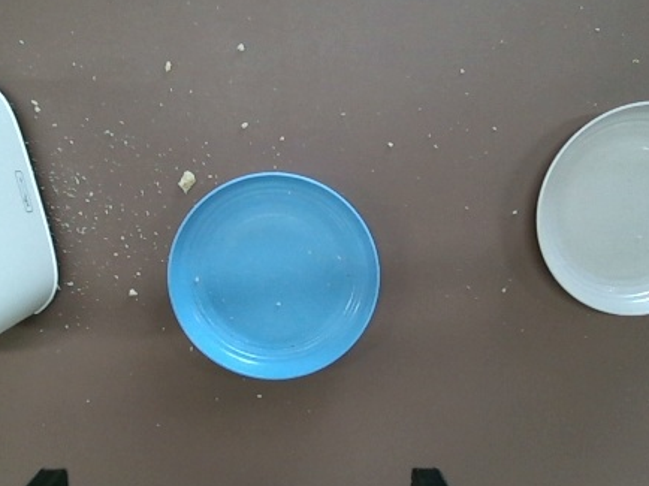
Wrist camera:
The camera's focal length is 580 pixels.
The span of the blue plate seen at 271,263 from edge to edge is twenty centimetres.
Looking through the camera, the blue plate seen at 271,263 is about fifty-six centimetres away.
